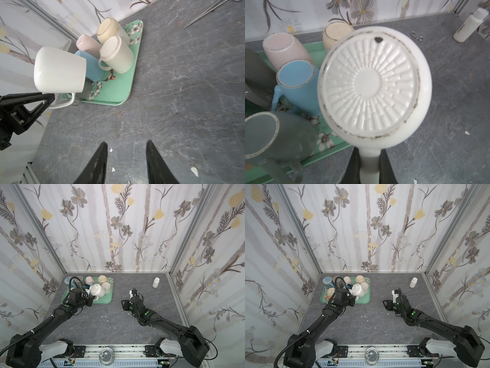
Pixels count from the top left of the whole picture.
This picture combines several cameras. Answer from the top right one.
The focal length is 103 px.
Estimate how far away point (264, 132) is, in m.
0.129
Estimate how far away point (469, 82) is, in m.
0.355
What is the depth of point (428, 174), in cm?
22.3
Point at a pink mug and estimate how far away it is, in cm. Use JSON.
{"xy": [284, 47], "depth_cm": 19.4}
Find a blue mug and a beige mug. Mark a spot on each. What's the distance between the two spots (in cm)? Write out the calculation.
Blue mug: pixel (296, 74), depth ~ 17.0 cm
Beige mug: pixel (335, 34), depth ~ 23.8 cm
Gap across the image ~ 10.6 cm
Depth gap = 23.8 - 17.0 = 6.8 cm
Straight-line distance = sqrt(gap across the image**2 + depth gap**2) = sqrt(10.6**2 + 6.8**2) = 12.6 cm
